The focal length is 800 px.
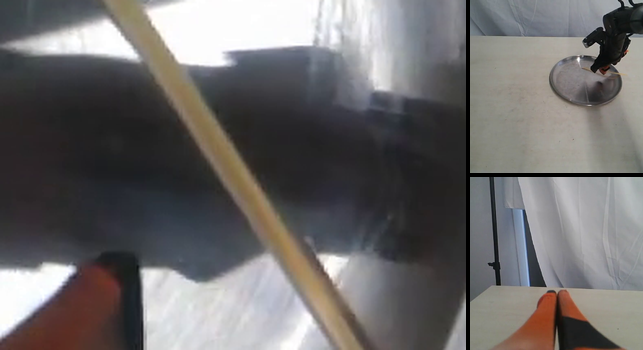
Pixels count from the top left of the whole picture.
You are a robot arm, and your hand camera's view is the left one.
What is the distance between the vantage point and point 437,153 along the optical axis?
0.150 m

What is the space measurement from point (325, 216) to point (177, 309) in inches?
1.26

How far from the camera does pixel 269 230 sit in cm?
15.2

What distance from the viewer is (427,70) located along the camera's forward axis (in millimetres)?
143

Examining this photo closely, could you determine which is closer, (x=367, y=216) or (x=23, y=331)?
(x=23, y=331)

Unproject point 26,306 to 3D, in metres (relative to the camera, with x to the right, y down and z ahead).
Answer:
(-0.035, 0.022, 0.147)

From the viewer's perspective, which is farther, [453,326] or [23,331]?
[453,326]

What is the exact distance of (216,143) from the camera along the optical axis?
145mm

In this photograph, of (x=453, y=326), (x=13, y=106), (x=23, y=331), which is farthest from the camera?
(x=453, y=326)

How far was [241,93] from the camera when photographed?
143 mm

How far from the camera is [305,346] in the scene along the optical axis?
0.158 metres

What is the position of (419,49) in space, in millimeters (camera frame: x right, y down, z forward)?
(34, -23, 143)

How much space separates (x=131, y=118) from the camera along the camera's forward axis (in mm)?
141

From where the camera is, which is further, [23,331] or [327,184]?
[327,184]

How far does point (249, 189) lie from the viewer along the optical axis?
0.149m

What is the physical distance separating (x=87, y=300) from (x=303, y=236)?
0.197 feet

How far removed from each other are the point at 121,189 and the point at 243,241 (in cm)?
2.4

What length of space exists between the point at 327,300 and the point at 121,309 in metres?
0.061

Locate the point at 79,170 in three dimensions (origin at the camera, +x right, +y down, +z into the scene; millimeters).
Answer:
(-26, -1, 142)

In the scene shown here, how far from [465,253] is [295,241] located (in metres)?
0.033

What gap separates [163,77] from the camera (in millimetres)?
140

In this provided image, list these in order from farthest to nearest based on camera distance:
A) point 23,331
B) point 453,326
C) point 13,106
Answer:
point 453,326 → point 13,106 → point 23,331
